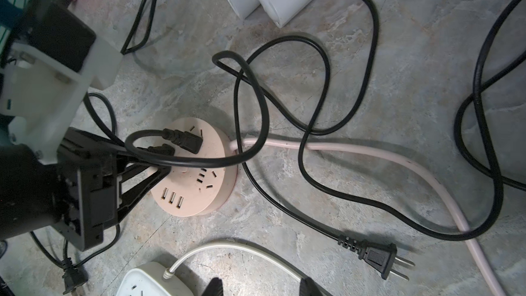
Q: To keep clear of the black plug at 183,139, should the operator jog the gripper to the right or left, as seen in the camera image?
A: right
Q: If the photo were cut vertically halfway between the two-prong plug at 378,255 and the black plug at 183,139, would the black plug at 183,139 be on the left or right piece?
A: left
